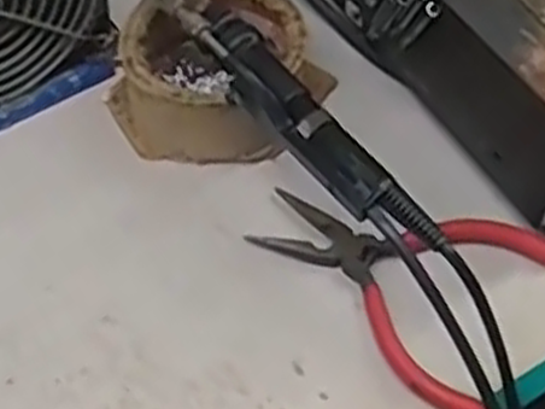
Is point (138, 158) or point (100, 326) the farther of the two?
point (138, 158)

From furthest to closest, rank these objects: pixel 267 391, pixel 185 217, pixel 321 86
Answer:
pixel 321 86, pixel 185 217, pixel 267 391

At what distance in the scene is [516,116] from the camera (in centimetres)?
39.9

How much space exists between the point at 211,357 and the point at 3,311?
89 mm

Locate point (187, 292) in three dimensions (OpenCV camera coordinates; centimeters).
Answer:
(-3.6, 3.7, 40.5)

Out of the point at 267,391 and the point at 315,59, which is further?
the point at 315,59

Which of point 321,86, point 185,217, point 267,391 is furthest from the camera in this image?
point 321,86

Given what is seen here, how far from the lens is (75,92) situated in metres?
0.469

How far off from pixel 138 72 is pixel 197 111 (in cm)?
3.1

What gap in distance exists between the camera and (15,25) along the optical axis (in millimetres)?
429

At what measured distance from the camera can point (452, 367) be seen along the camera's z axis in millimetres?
385

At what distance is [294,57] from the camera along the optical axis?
432 mm

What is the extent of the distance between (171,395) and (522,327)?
0.476 feet

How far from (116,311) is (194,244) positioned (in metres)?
0.046

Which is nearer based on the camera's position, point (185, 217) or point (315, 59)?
point (185, 217)

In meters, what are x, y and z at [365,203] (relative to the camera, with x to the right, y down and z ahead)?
(0.035, 0.000, 0.365)

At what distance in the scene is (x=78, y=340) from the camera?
386 millimetres

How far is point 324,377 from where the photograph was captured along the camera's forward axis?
0.387 m

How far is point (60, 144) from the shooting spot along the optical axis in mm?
445

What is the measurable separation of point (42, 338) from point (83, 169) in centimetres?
8.6

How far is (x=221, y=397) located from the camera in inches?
14.99

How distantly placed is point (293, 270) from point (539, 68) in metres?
0.131

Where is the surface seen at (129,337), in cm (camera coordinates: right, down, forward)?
(-5.9, 5.4, 39.2)
